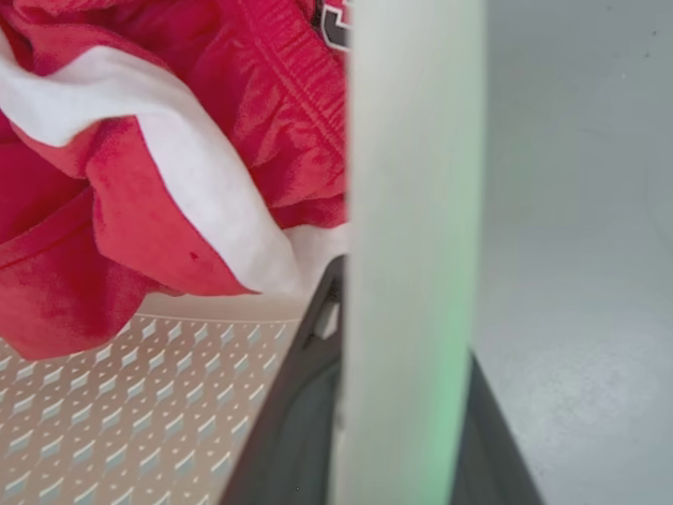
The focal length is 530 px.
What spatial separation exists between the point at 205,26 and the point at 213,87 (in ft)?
0.070

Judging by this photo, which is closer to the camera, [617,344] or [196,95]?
[196,95]

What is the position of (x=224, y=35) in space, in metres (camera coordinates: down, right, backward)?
(-0.075, -0.039, -0.183)

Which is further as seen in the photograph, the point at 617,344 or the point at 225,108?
the point at 617,344

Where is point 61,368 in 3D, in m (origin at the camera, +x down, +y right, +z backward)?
(0.046, -0.111, -0.221)

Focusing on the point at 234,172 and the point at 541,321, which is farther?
the point at 541,321

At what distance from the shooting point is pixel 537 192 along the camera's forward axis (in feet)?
0.723

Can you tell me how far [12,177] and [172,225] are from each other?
59 mm

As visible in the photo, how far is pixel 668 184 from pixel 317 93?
5.76 inches

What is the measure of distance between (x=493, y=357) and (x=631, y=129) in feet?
0.381

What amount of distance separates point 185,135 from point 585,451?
0.750 feet

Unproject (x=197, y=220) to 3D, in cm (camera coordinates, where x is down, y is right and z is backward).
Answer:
(-1.1, -4.7, -18.3)

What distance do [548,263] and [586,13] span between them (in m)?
0.102

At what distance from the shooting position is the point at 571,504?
26.0cm

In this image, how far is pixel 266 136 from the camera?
0.187 metres

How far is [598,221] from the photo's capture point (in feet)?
0.715

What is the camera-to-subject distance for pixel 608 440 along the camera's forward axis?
245 millimetres

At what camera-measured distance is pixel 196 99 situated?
171 millimetres

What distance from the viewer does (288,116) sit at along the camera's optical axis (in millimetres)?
186

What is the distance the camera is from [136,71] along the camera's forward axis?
16.2 centimetres

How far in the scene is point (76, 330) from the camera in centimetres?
20.3
